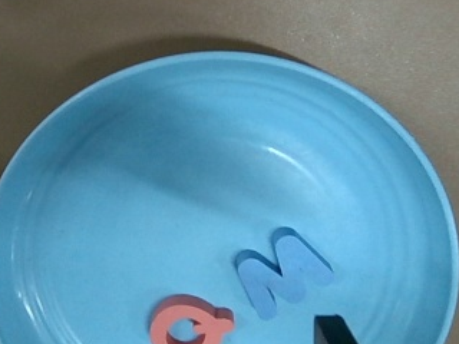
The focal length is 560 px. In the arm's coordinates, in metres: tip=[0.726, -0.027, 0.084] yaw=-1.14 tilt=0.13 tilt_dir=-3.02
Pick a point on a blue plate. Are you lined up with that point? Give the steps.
Blue plate: pixel (167, 169)
Going straight down, the gripper lands at: (168, 216)
Gap right in the picture ≈ 0.000 m
Gap up in the picture ≈ 0.021 m
Picture right, in the arm's axes = (cos(yaw), sin(yaw)) = (cos(-1.14), sin(-1.14)) = (0.418, -0.909)
Picture up, in the arm's axes = (-sin(yaw), cos(yaw)) = (0.909, 0.418)
Move = gap right × picture right + gap up × picture up = 0.000 × (0.418, -0.909) + 0.021 × (0.909, 0.418) = (0.019, 0.009) m
Goal = tip + move = (0.726, -0.027) + (0.019, 0.009) = (0.745, -0.018) m
Length of the move = √(0.019² + 0.009²) = 0.021 m
Lined up (within 0.02 m)? 0.021 ≥ 0.02, so no
